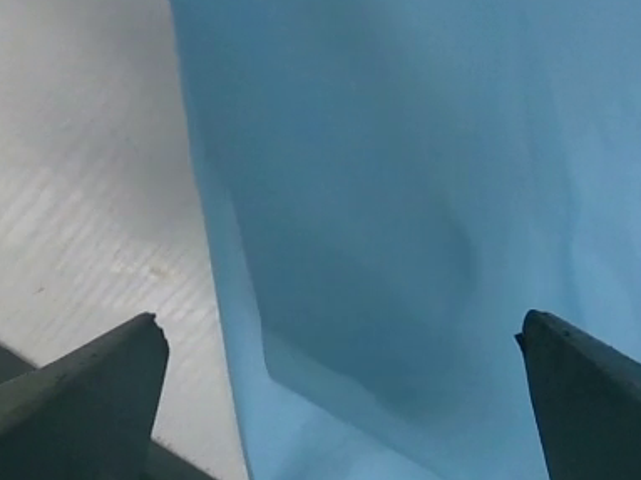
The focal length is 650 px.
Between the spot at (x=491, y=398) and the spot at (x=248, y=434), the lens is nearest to the spot at (x=491, y=398).
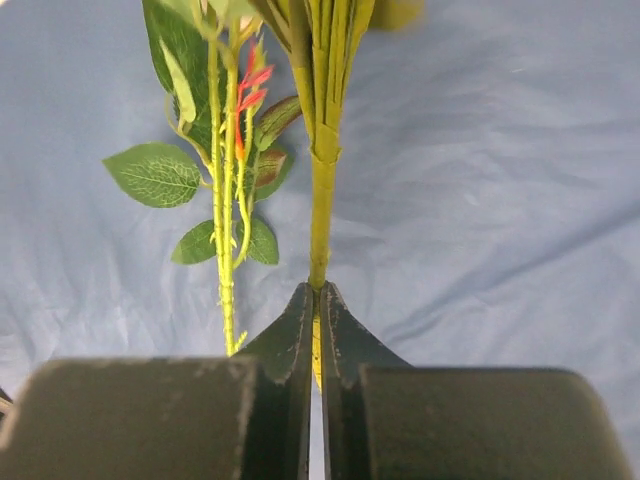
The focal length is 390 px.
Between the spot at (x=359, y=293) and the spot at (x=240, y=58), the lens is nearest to the spot at (x=240, y=58).
